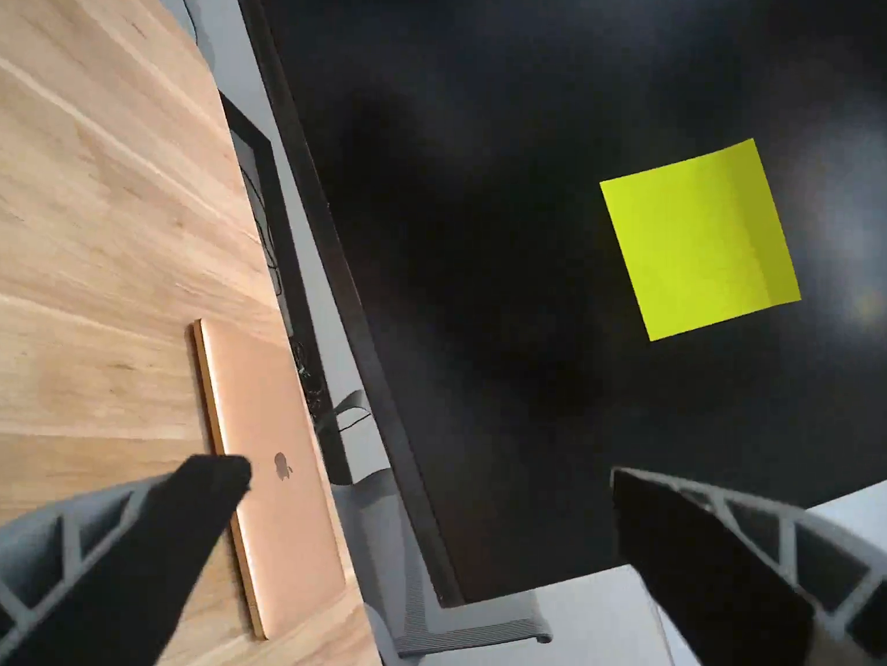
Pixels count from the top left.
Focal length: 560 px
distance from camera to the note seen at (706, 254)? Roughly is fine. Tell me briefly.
The camera is 255 millimeters from the note seen at (706, 254).
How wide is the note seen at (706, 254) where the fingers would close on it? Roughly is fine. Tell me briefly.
Best guess: 74 millimeters.
